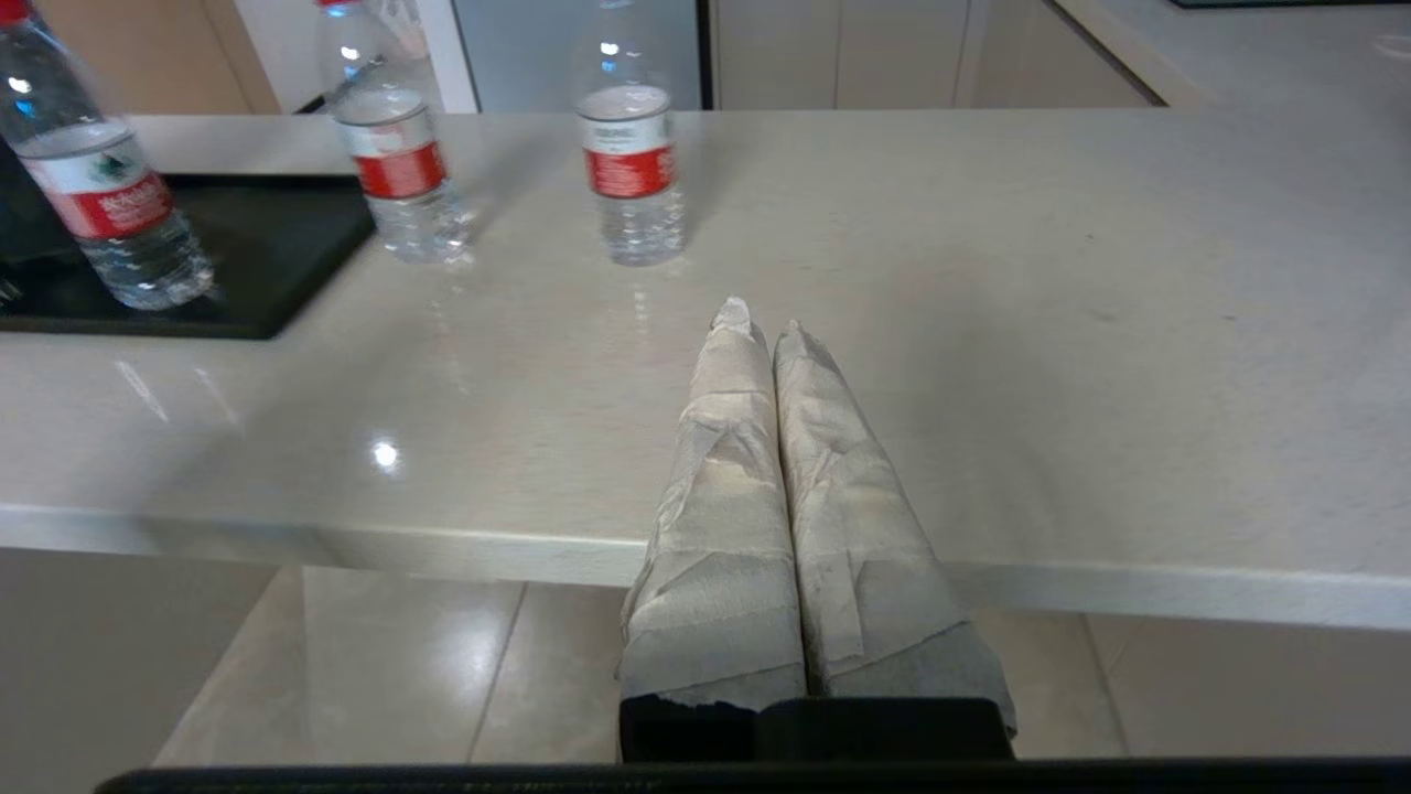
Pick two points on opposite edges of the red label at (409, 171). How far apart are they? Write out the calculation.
True size ≈ 6.0 cm
Endpoints: (360, 181), (443, 165)
Size in the image = √((443 - 360)² + (181 - 165)²) = 85 px
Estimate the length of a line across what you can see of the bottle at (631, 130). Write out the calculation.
True size ≈ 6.0 cm
Endpoints: (582, 137), (669, 126)
Size in the image = √((669 - 582)² + (137 - 126)²) = 88 px
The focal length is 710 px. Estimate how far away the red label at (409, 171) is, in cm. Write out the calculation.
Distance = focal length × true size / size in the image = 710 × 6.0 / 85 = 50.1 cm
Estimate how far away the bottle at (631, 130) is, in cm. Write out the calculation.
Distance = focal length × true size / size in the image = 710 × 6.0 / 88 = 48.4 cm
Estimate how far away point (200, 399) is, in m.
0.452
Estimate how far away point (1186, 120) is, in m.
0.714
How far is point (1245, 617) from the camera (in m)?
0.343
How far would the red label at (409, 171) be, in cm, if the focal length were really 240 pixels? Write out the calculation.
Distance = focal length × true size / size in the image = 240 × 6.0 / 85 = 16.9 cm
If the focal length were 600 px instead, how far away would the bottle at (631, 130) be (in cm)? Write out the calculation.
Distance = focal length × true size / size in the image = 600 × 6.0 / 88 = 40.9 cm
